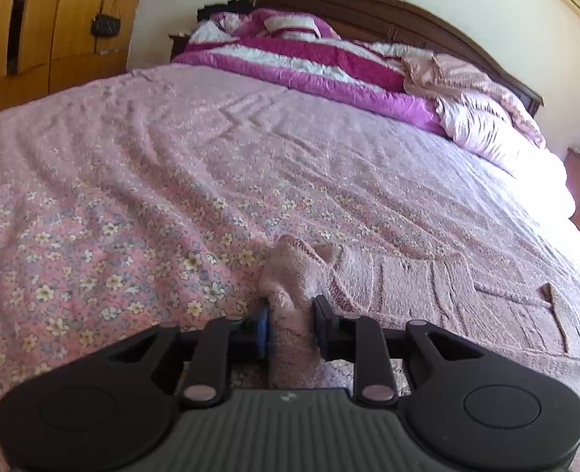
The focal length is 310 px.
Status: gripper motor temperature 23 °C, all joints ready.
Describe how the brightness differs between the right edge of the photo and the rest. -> The right edge is brightly lit and looks washed out, while the rest is more evenly lit.
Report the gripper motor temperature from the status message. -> 23 °C
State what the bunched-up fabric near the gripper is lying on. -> It is lying on a bed covered with a floral-patterned sheet.
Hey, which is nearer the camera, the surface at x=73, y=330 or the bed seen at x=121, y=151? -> the surface at x=73, y=330
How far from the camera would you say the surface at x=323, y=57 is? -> 123.6 cm
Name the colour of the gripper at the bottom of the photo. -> Black
